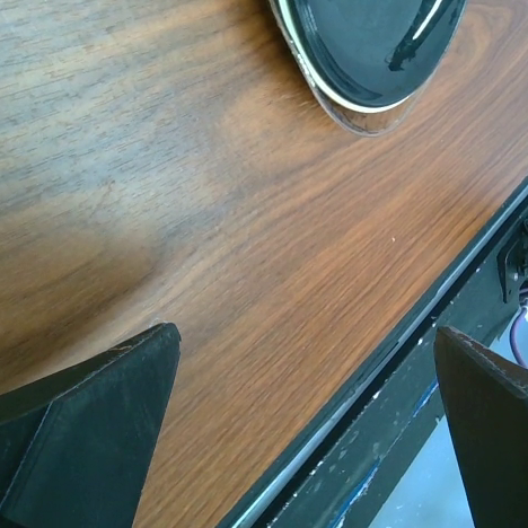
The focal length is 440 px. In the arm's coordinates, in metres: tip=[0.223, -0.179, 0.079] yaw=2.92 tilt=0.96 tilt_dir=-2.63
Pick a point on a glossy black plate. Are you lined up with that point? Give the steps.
Glossy black plate: at (368, 37)
Spot straight below the gripper: (189, 285)
Error right in the picture: about 0.097 m
Error up in the picture: about 0.114 m
Picture right, in the arm's axes = (cos(yaw), sin(yaw)) = (cos(2.92), sin(2.92)) = (-0.976, 0.220)
Picture up, in the arm's axes = (-sin(yaw), cos(yaw)) = (-0.220, -0.976)
Move = error right * picture right + error up * picture up = 0.097 * (-0.976, 0.220) + 0.114 * (-0.220, -0.976) = (-0.120, -0.090) m
Target = tip + move = (0.223, -0.179) + (-0.120, -0.090) = (0.103, -0.269) m
Distance to move = sqrt((-0.120)^2 + (-0.090)^2) = 0.150 m
Lined up (within 0.02 m)? 0.150 >= 0.02, so no
